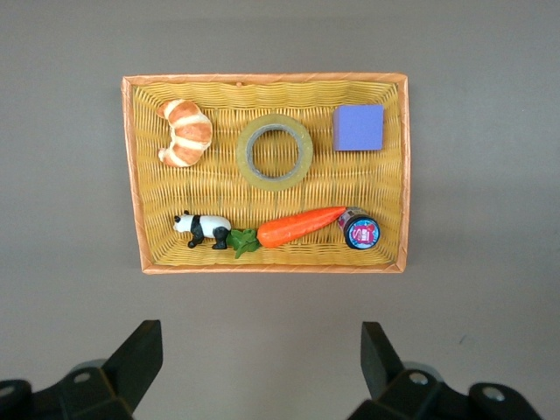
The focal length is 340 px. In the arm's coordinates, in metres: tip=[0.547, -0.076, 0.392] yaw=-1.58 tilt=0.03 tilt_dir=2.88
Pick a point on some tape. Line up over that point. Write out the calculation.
Tape: at (276, 152)
Spot straight below the gripper: (278, 225)
Offset right in the picture ~ -0.001 m
Offset up in the picture ~ 0.113 m
Picture right, in the arm's axes = (cos(yaw), sin(yaw)) = (cos(-1.58), sin(-1.58)) = (-0.009, -1.000)
Picture up, in the arm's axes = (-sin(yaw), cos(yaw)) = (1.000, -0.009)
Move = offset right * picture right + offset up * picture up = -0.001 * (-0.009, -1.000) + 0.113 * (1.000, -0.009) = (0.113, 0.000) m
Target = tip + move = (0.547, -0.076) + (0.113, 0.000) = (0.660, -0.076) m
Length of the move = sqrt(0.113**2 + 0.000**2) = 0.113 m
Already lined up (within 0.02 m)? 0.113 >= 0.02, so no
